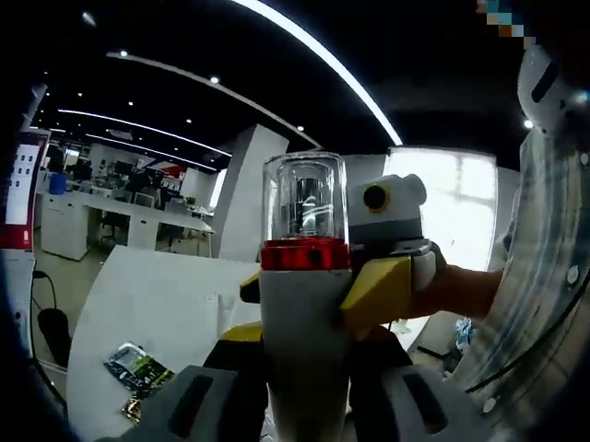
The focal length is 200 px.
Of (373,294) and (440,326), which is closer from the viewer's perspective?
(373,294)

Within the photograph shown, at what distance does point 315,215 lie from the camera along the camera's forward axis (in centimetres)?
8.2

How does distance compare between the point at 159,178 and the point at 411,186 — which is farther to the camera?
the point at 159,178

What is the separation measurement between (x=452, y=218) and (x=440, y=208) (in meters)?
0.215

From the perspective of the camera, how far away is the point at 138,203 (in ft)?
8.129

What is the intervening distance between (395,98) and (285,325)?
2.631m

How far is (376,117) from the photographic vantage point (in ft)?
6.033

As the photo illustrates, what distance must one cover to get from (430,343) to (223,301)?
2.534m

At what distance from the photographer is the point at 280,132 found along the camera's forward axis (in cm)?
314.3

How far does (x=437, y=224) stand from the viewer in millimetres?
2061

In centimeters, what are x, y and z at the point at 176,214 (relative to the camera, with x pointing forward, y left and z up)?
(285.7, 222.1, 32.1)

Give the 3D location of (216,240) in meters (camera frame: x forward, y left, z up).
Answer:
(2.791, 1.356, -0.128)

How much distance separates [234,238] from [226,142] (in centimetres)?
275.0

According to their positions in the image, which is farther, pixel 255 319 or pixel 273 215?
pixel 255 319

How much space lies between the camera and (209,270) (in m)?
0.973

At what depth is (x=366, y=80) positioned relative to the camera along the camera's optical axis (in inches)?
64.25

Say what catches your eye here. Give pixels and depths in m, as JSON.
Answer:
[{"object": "white table", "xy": [157, 304], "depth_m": 0.477}]

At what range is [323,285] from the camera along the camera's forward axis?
0.235 feet
